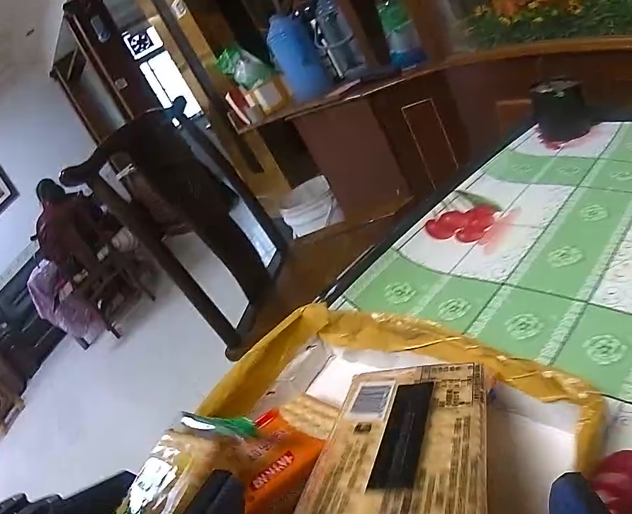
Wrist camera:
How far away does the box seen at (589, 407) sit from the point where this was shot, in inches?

around 5.1 in

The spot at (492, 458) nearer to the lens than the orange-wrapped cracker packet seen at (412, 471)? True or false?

false

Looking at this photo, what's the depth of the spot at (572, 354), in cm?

around 19.2 cm

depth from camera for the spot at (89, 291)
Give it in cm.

around 282.6 cm

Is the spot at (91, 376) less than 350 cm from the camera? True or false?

true

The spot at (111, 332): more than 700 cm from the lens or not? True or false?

false

